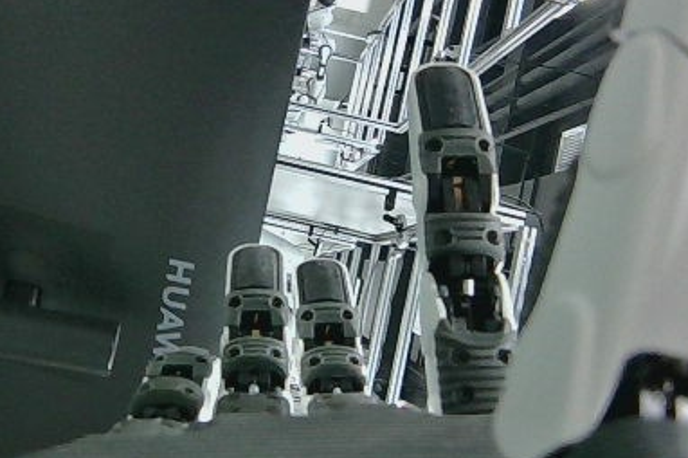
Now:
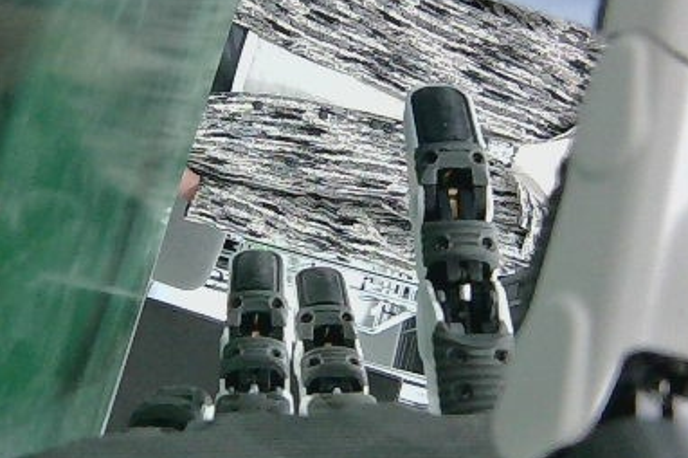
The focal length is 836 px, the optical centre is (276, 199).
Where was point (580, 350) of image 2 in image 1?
moved
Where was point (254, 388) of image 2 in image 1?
on the gripper
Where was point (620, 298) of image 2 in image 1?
moved
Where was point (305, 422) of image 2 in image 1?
on the gripper
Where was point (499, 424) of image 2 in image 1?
on the gripper
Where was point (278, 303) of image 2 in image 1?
on the gripper
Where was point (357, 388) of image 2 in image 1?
on the gripper
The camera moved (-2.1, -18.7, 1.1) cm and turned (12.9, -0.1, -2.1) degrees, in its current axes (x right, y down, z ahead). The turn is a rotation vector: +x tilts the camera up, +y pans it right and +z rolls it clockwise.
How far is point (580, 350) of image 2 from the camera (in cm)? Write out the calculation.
Match in image 1: it moved, so can't triangulate
Depth ≈ 7.6 cm
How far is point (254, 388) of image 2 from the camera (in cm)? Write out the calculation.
Match in image 1: it moves with the camera, so can't triangulate
Depth ≈ 21.7 cm
